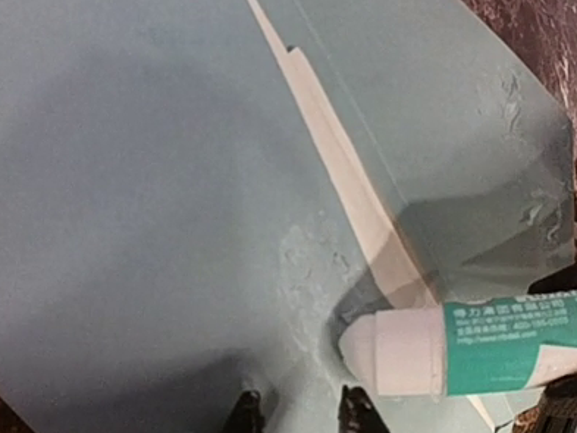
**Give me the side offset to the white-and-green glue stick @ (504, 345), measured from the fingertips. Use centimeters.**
4.4 cm to the right, roughly.

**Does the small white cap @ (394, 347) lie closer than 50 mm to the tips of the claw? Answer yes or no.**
Yes.

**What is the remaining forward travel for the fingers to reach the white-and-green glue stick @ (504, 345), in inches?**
Close to 0.3 in.

